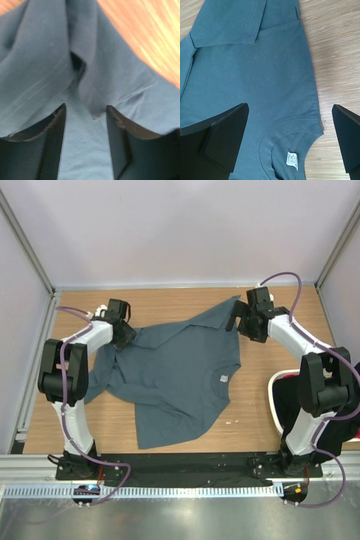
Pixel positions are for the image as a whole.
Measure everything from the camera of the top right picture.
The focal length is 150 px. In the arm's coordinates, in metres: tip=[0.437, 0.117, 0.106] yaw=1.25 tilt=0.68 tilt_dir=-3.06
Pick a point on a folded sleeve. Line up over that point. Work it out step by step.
Folded sleeve: pixel (227, 22)
Going straight down, the gripper lands at: (307, 87)
Error right in the image ≈ -0.131 m
Error up in the image ≈ 0.099 m
Image right, in the arm's axes = (cos(yaw), sin(yaw)) = (cos(1.25), sin(1.25)) = (0.315, 0.949)
Image up, in the arm's axes = (-sin(yaw), cos(yaw)) = (-0.949, 0.315)
Move = error right * image right + error up * image up = -0.131 * (0.315, 0.949) + 0.099 * (-0.949, 0.315) = (-0.135, -0.093) m
Goal = tip + move = (0.437, 0.117) + (-0.135, -0.093) = (0.302, 0.024) m
Distance to move = sqrt((-0.135)^2 + (-0.093)^2) = 0.164 m
Lined up before the move (within 0.02 m)? 0.164 >= 0.02, so no
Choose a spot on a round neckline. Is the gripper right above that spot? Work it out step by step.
Round neckline: pixel (284, 125)
Going straight down, the gripper lands at: (307, 87)
Error right in the image ≈ -0.040 m
Error up in the image ≈ -0.076 m
Image right, in the arm's axes = (cos(yaw), sin(yaw)) = (cos(1.25), sin(1.25)) = (0.315, 0.949)
Image up, in the arm's axes = (-sin(yaw), cos(yaw)) = (-0.949, 0.315)
Move = error right * image right + error up * image up = -0.040 * (0.315, 0.949) + (-0.076) * (-0.949, 0.315) = (0.060, -0.062) m
Goal = tip + move = (0.437, 0.117) + (0.060, -0.062) = (0.497, 0.055) m
Distance to move = sqrt(0.060^2 + (-0.062)^2) = 0.086 m
Lined up (within 0.02 m)? 0.086 >= 0.02, so no
